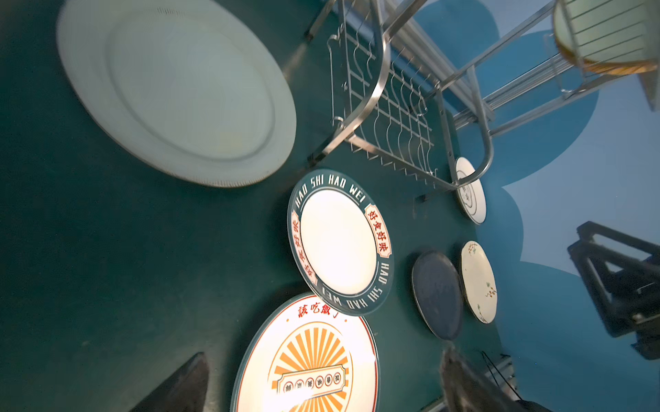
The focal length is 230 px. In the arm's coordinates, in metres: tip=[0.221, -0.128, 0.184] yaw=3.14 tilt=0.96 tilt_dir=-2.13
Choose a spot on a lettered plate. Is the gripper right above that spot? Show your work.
Lettered plate: at (340, 242)
Where the gripper would land: (213, 332)
Offset right in the picture ≈ 0.155 m
Offset up in the picture ≈ 0.103 m
Picture right, in the arm's axes = (cos(yaw), sin(yaw)) = (cos(3.14), sin(3.14)) = (-1.000, 0.002)
Picture up, in the arm's axes = (-sin(yaw), cos(yaw)) = (-0.002, -1.000)
Move = offset right × picture right + offset up × picture up = 0.155 × (-1.000, 0.002) + 0.103 × (-0.002, -1.000) = (-0.155, -0.103) m
New position = tip + move = (0.221, -0.128) + (-0.155, -0.103) = (0.066, -0.231) m
Length of the move = √((-0.155)² + (-0.103)²) = 0.186 m
Lined up (within 0.02 m)? 0.186 ≥ 0.02, so no
